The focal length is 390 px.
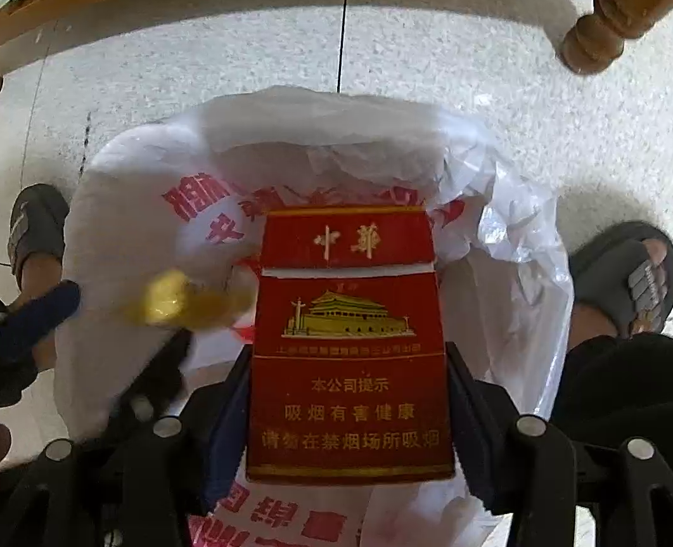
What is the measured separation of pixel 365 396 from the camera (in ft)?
0.33

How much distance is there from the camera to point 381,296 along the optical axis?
0.370 feet

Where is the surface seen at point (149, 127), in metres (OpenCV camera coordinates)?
(-0.084, -0.064, 0.151)

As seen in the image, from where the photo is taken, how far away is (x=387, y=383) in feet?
0.33

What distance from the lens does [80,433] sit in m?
0.17

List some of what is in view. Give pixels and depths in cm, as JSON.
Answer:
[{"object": "bag", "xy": [326, 129], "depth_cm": 13.3}, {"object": "red cigarette box", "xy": [345, 345], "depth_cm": 10.7}]

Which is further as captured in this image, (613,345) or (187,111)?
(613,345)

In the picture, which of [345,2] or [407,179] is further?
[345,2]

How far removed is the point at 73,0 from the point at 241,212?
0.29 m

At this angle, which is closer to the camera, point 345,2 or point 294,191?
point 294,191

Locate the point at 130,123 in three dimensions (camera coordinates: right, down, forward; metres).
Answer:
(-0.253, -0.178, 0.403)

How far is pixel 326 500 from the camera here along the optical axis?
8.74 inches

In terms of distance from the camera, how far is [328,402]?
9.9 cm

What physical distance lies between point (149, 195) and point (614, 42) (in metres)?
0.38

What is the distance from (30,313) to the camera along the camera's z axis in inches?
5.26

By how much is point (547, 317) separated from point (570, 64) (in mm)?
333

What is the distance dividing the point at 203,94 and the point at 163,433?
1.322ft

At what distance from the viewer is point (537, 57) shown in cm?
31.9
